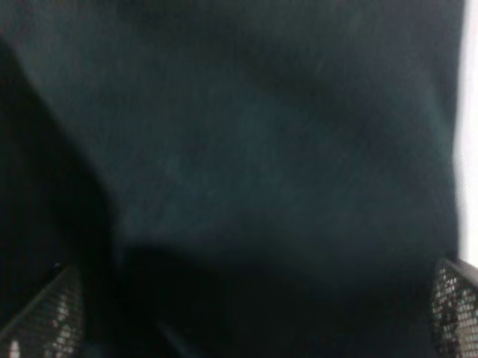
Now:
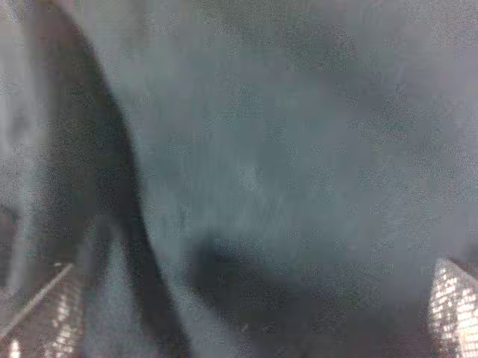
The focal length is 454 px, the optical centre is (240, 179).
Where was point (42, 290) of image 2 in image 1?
on the gripper
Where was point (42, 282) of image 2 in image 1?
on the gripper
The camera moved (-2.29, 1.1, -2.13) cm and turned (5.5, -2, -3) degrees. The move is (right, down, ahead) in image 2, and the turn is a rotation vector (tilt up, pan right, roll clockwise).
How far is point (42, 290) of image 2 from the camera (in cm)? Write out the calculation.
Match in image 1: it moves with the camera, so can't triangulate
Depth by eye ~ 10.1 cm
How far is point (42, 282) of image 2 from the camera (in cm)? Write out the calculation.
Match in image 1: it moves with the camera, so can't triangulate
Depth by eye ~ 10.4 cm
